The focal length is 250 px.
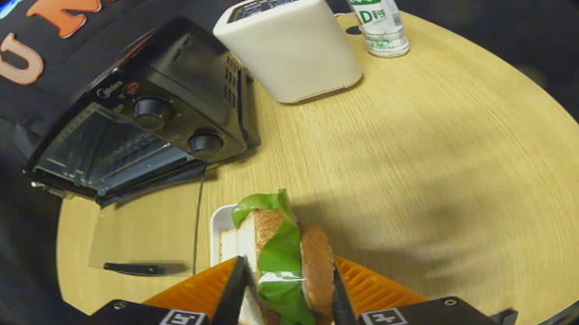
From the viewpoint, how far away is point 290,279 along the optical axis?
0.109 m

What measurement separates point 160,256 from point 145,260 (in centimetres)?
3.9

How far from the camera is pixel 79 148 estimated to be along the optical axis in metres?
0.369

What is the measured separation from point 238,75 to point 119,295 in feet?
1.538

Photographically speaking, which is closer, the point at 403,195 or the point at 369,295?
the point at 369,295

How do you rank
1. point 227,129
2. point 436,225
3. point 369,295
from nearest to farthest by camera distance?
point 369,295, point 436,225, point 227,129

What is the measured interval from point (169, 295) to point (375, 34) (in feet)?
1.252

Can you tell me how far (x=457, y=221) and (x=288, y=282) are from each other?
0.164 metres

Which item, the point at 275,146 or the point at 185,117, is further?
the point at 275,146

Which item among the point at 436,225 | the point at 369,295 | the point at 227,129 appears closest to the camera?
the point at 369,295

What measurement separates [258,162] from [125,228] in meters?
0.296

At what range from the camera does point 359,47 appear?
35.4cm

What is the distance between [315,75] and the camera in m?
0.285

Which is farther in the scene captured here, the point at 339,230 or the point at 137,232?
the point at 137,232

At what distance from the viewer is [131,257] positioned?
33.5 centimetres

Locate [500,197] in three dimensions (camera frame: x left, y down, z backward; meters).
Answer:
(-0.192, 0.033, -0.170)

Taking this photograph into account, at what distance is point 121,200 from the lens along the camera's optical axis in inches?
15.23

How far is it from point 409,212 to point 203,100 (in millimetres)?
233

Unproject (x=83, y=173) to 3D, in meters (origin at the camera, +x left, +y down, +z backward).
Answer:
(0.391, 0.018, -0.369)

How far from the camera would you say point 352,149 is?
26.7cm

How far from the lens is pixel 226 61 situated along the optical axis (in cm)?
33.6

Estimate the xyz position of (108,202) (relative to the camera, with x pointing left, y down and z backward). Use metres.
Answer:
(0.346, 0.083, -0.394)

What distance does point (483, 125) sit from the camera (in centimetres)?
21.2
